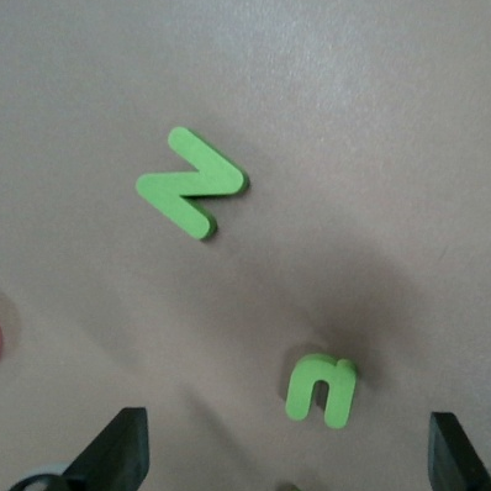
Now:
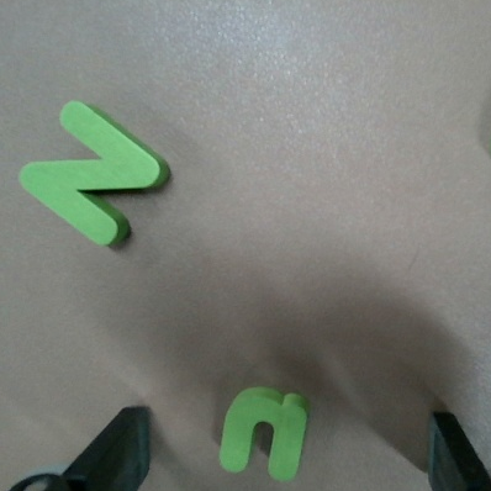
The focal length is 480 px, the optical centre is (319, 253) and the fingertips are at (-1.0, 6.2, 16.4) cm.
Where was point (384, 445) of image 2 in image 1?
[419, 402]
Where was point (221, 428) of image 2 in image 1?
[287, 386]
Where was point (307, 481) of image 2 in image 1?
[355, 430]
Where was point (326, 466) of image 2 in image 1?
[370, 418]
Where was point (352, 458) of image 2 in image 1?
[392, 411]
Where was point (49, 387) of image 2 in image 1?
[151, 351]
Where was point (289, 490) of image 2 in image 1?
[340, 437]
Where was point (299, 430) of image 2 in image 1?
[350, 387]
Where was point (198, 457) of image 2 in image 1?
[267, 409]
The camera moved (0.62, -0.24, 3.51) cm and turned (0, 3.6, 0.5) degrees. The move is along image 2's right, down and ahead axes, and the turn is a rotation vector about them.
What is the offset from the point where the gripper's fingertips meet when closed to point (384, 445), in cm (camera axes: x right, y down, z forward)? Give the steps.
Same point in image 1: (419, 402)
Lens distortion: small
Corrected for the turn = (419, 402) rotated by (0, -3.6, -0.5) degrees = (389, 400)
Disparity in y = 400 - 445 = -45 px
Pixels from centre = 400 - 253 = 147 px
Depth = (focal length * move down - pixels from centre * move ahead) / disparity = (480 * (-0.24) - 147 * 3.51) / (-45) = (-115.2 - 515.97) / (-45) = -631.17 / (-45) = 14.0 cm
Right of the camera = (x - centre x) * depth / focal length = (384 - 319) * 14.0 / 480 = 1.9 cm
Down from the camera = (y - centre y) * depth / focal length = (445 - 253) * 14.0 / 480 = 5.6 cm
Offset = (right, down, depth) - fingertips = (1.9, 5.6, 14.0) - (-1.0, 6.2, 16.4) = (2.9, -0.6, -2.4) cm
Between the fingers? maybe
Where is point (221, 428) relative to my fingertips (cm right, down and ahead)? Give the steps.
Same point in image 1: (287, 386)
Lens distortion: small
Corrected for the turn = (287, 386) rotated by (0, -3.6, -0.5) degrees = (258, 387)
Disparity in y = 387 - 428 = -41 px
Pixels from centre = 387 - 253 = 134 px
Depth = (focal length * move down - pixels from centre * move ahead) / disparity = (480 * (-0.24) - 134 * 3.51) / (-41) = (-115.2 - 470.34) / (-41) = -585.54 / (-41) = 14.3 cm
Right of the camera = (x - centre x) * depth / focal length = (221 - 319) * 14.3 / 480 = -2.9 cm
Down from the camera = (y - centre y) * depth / focal length = (428 - 253) * 14.3 / 480 = 5.2 cm
Offset = (right, down, depth) - fingertips = (-2.9, 5.2, 14.3) - (-1.0, 6.2, 16.4) = (-1.9, -1.0, -2.1) cm
Between the fingers? maybe
